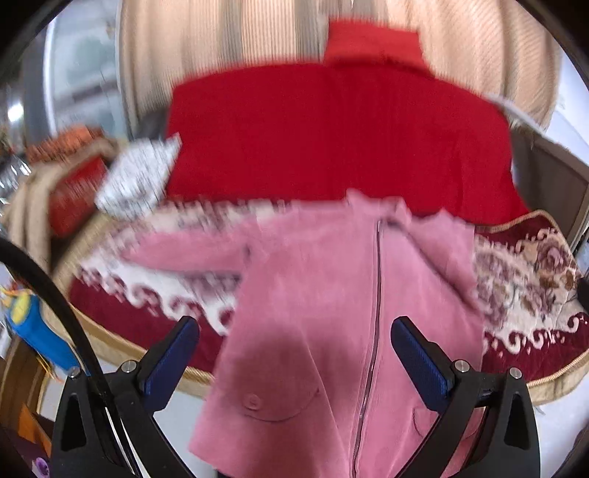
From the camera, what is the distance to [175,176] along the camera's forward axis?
0.699 meters

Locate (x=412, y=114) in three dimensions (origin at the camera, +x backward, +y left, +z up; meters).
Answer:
(-0.538, -0.372, 0.432)

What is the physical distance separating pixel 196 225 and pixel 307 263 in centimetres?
32.3

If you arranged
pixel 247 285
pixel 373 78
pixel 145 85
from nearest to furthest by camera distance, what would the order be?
pixel 247 285 → pixel 373 78 → pixel 145 85

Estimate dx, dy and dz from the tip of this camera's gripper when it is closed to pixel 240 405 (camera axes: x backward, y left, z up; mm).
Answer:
(-81, 62, -144)

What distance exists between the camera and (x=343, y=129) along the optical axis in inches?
23.47

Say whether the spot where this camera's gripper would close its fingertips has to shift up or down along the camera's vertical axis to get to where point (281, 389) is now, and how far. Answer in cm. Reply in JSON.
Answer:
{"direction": "down", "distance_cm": 12.9}

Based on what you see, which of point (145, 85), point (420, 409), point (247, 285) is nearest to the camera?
point (420, 409)

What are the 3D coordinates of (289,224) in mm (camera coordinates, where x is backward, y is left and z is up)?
(-487, 10, 61)

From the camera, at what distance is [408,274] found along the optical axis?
0.354 meters

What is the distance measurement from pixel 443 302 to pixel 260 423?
338mm

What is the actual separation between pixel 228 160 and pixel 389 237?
21.28 inches

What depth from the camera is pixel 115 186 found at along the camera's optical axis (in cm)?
55.3

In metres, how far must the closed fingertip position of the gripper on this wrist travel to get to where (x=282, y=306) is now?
0.203

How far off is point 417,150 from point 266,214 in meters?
0.493

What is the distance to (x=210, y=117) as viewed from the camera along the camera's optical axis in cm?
66.3

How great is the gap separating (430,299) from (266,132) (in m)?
0.638

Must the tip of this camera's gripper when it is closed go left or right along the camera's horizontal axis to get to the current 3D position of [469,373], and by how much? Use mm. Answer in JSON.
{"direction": "right", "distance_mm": 66}

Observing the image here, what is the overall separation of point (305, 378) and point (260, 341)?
0.257 ft

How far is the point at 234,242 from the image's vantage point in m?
0.398

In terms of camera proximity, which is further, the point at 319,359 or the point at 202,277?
the point at 202,277

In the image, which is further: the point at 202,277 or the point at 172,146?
the point at 172,146

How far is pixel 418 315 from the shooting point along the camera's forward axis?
0.986 feet

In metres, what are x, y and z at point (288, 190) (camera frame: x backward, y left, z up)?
(-0.643, 0.015, 0.180)

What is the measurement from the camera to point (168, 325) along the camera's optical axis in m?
0.329

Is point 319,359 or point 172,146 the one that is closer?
point 319,359

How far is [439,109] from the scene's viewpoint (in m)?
0.509
